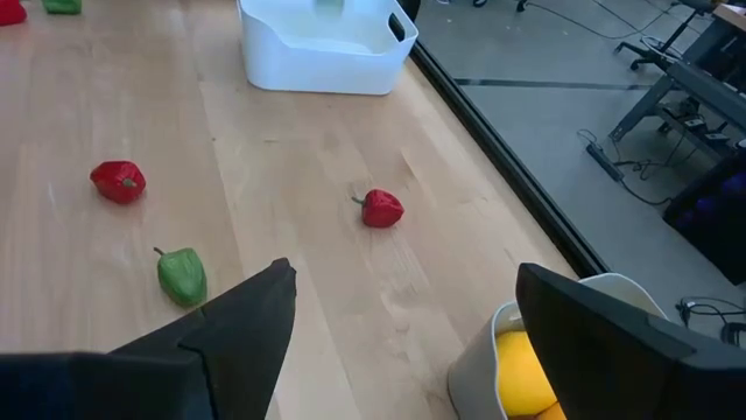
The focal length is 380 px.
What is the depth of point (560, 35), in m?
3.250
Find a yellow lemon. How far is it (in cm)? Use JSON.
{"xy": [525, 389], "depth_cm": 22.6}
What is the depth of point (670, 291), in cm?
159.5
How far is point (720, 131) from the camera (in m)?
2.120
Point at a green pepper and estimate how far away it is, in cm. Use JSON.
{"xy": [182, 279], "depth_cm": 23.9}
